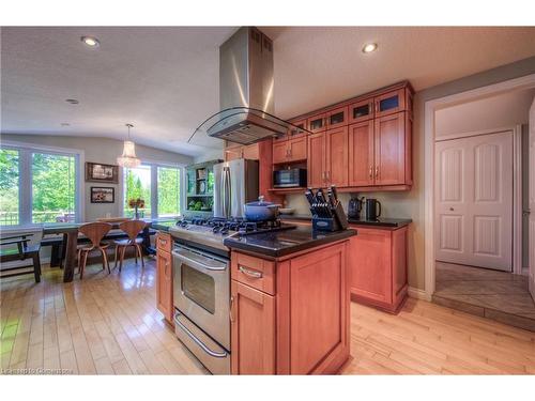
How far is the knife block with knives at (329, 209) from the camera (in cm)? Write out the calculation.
Opposite edges: (321, 187), (331, 231)
Actual span ≈ 30.8 cm
Apparent span = √((331 - 321)² + (231 - 187)²) = 45 px
Focal length ≈ 220 px
Distance = focal length · actual span / apparent span = 220 · 30.8 / 45 = 150.6 cm
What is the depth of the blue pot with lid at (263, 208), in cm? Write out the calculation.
Opposite edges: (243, 208), (279, 208)
Actual span ≈ 26.4 cm
Apparent span = 279 - 243 = 36 px
Distance = focal length · actual span / apparent span = 220 · 26.4 / 36 = 161.3 cm
